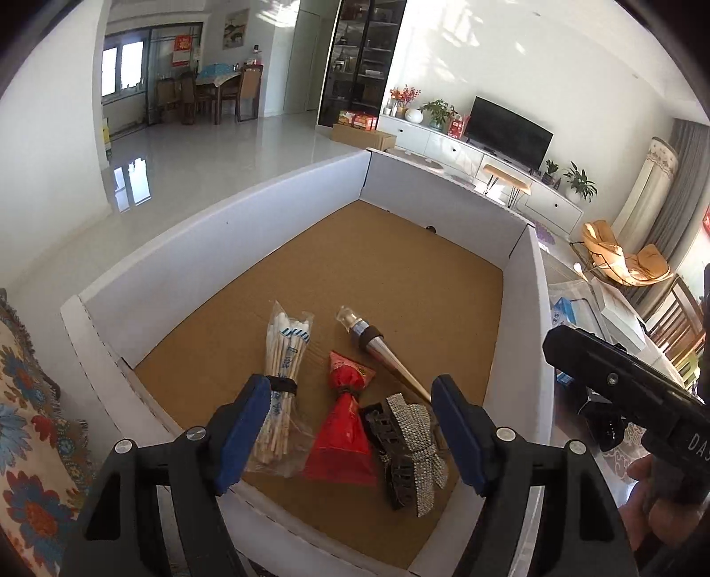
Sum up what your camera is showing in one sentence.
A gripper is poised over an open white-sided box holding a few small items, in a bright living room with a dining area behind.
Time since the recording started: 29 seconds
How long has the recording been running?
29 seconds
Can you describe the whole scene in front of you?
I'm looking down into a shallow box with white sides and a brown cardboard base, holding a bag of cotton swabs, a red wrapped item, a slim tube-like item and a sparkly hair clip. My two gripper fingers reach in from the bottom of the view. Behind the box is a bright room with a shiny floor, a TV on a white cabinet, potted plants and a dining table.
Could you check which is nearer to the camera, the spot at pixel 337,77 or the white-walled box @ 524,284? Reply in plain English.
I'd say the white-walled box @ 524,284.
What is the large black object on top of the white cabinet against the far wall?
It is a flat-screen television.
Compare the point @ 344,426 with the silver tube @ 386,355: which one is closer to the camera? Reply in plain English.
The point @ 344,426 sits closer.
